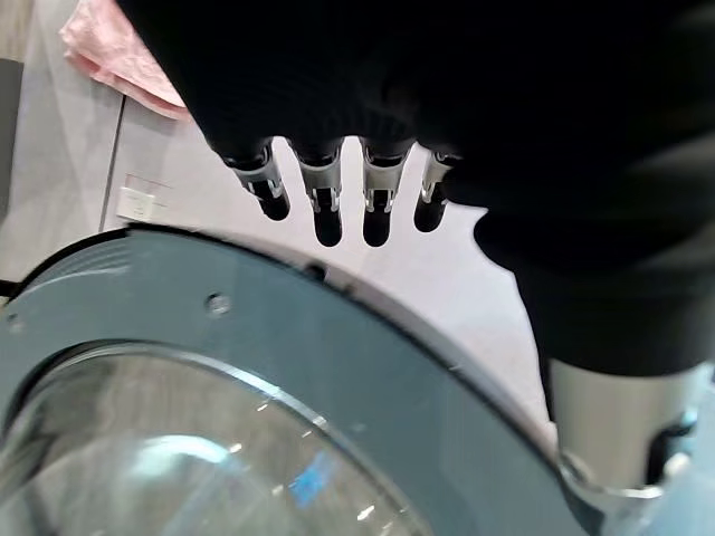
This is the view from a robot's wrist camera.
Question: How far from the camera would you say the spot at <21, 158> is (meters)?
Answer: 0.72 m

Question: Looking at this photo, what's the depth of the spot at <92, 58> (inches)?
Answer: 27 in

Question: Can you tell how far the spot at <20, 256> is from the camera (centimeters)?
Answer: 79 cm

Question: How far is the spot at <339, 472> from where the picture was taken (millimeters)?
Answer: 102 mm

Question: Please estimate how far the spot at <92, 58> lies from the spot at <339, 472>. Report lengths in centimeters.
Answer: 93 cm

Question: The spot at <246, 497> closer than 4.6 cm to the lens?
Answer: no

